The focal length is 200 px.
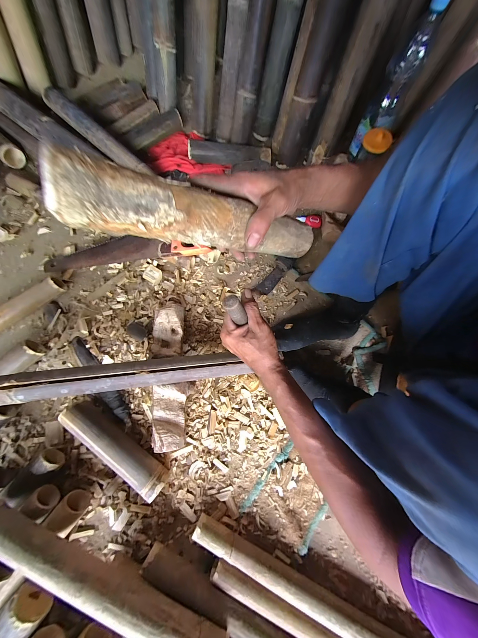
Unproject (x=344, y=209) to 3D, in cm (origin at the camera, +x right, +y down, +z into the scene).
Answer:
(17.1, -17.8, 32.7)

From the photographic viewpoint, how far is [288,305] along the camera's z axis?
1.895 feet

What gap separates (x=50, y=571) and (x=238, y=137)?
43.75 inches

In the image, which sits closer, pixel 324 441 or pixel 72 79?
pixel 324 441

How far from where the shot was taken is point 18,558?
1.080ft

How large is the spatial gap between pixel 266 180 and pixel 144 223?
15.6 centimetres

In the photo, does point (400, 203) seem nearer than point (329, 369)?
Yes

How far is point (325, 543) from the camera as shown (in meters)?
0.436

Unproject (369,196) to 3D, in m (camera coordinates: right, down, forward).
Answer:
(0.158, -0.148, 0.244)

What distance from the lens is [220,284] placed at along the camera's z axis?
1.939ft

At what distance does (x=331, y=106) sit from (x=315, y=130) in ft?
0.518

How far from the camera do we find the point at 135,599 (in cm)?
33.3

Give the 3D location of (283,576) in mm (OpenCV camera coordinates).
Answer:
(86, 496, 390)

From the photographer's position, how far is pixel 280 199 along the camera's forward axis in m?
0.245

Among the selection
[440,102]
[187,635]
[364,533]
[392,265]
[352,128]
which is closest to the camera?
[440,102]

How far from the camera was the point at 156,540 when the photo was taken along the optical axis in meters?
0.425

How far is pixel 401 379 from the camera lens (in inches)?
17.38

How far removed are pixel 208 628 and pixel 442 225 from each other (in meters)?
0.686

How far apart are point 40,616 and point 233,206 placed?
74.2 centimetres

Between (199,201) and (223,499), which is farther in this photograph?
(223,499)

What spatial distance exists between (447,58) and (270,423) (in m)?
1.084

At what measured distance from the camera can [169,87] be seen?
68.8 cm

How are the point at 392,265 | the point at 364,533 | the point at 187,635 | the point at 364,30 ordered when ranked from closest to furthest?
the point at 364,533
the point at 392,265
the point at 187,635
the point at 364,30
